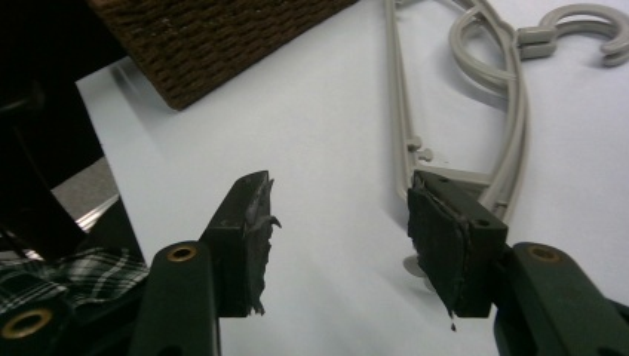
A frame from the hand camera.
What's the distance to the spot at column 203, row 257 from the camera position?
0.067 meters

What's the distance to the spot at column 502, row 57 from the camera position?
0.286 meters

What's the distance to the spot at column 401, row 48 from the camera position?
0.338 meters

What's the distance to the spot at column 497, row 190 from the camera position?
0.187 meters

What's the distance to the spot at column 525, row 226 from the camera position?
0.193 meters

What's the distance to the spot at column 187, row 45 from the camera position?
0.333 meters

